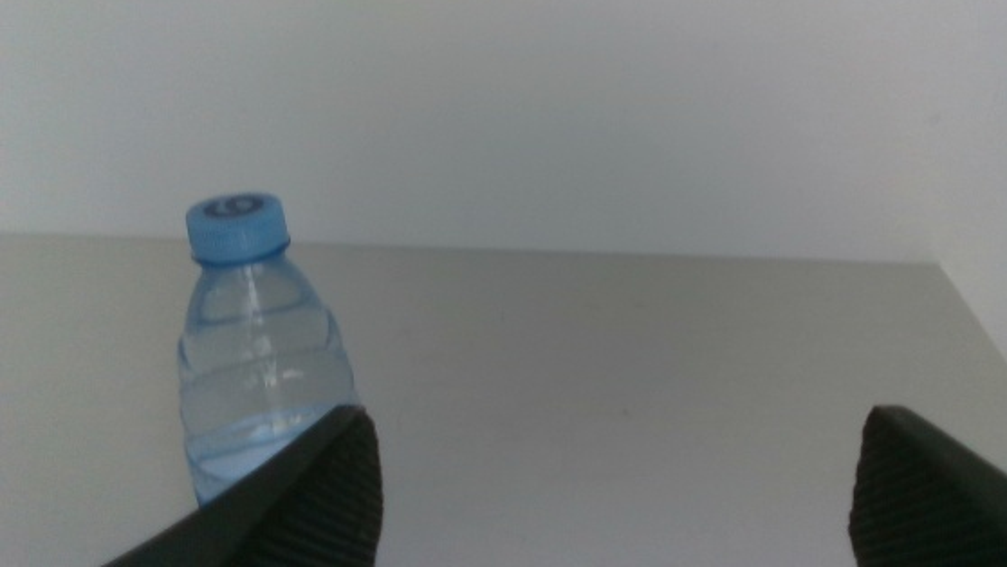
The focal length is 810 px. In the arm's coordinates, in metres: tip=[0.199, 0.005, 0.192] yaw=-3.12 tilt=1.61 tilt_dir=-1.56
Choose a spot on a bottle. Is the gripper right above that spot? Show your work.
Bottle: pixel (258, 360)
Where the gripper would land: below the image
Offset right in the image ≈ -0.122 m
Offset up in the image ≈ 0.165 m
Image right, in the arm's axes = (cos(yaw), sin(yaw)) = (cos(-3.12), sin(-3.12)) = (-1.000, -0.022)
Image up, in the arm's axes = (-sin(yaw), cos(yaw)) = (0.022, -1.000)
Move = offset right × image right + offset up × image up = -0.122 × (-1.000, -0.022) + 0.165 × (0.022, -1.000) = (0.126, -0.162) m
Goal = tip + move = (0.199, 0.005) + (0.126, -0.162) = (0.325, -0.157) m
Distance to move = √(0.126² + (-0.162)²) = 0.205 m
Lined up (within 0.02 m)? 0.205 ≥ 0.02, so no
